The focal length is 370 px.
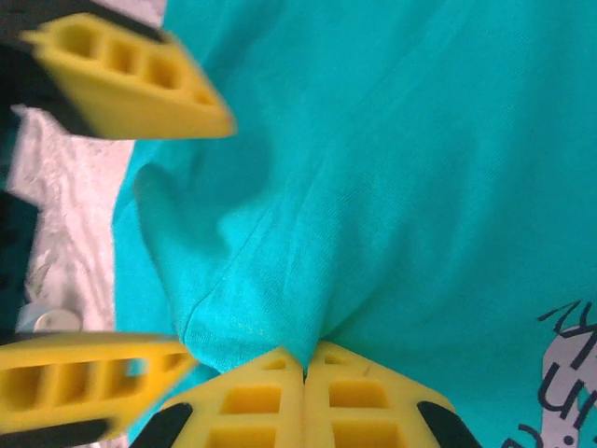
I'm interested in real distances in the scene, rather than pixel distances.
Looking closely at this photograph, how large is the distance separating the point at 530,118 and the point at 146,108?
12.8 cm

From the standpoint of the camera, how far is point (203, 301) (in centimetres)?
10.5

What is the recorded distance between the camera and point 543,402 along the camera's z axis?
110 millimetres

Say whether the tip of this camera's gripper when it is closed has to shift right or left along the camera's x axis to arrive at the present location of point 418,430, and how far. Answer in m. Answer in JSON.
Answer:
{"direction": "right", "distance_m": 0.017}

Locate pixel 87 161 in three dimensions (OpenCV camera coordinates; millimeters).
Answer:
(-191, -57, 325)

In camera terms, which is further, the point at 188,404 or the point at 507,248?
the point at 507,248

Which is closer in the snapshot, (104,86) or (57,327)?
(104,86)

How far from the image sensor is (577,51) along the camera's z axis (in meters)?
0.113

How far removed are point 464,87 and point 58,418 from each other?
15.4 cm

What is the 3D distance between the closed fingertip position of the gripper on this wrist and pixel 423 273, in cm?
4.6

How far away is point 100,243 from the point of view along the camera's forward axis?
0.988ft

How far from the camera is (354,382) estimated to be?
0.071 metres

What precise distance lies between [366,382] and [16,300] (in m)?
0.132

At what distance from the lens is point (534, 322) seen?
4.46 inches

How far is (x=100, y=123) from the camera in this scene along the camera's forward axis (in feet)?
0.468

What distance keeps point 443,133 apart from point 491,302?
2.21 inches

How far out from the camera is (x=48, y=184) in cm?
36.1

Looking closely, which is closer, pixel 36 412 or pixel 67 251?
pixel 36 412

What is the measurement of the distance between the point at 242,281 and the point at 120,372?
0.048 m

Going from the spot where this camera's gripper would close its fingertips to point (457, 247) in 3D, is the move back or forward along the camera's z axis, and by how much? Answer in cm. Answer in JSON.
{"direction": "forward", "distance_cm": 2.0}

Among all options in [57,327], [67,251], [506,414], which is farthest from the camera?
[67,251]

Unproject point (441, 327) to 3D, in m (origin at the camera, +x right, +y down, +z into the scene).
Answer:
(0.045, 0.033, 0.115)

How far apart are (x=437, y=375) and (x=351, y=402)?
5.7 cm

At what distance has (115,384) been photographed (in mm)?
106

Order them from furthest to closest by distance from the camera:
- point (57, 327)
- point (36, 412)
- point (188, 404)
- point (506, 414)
point (57, 327) > point (506, 414) > point (36, 412) > point (188, 404)

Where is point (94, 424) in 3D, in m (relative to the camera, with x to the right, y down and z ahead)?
(-0.057, 0.055, 0.099)

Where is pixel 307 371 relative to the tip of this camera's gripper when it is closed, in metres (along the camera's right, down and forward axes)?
(0.001, -0.005, -0.017)
